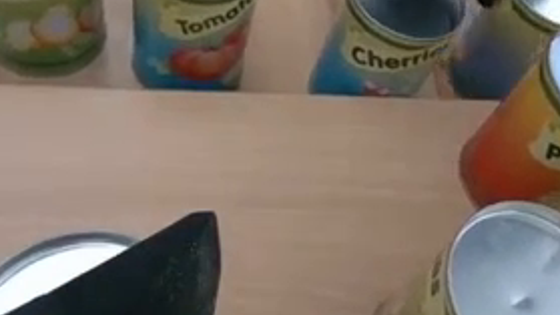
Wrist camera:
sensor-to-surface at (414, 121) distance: 0.371 meters
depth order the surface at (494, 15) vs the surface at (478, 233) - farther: the surface at (494, 15)
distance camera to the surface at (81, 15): 0.366 meters
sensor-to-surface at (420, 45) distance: 0.328 meters
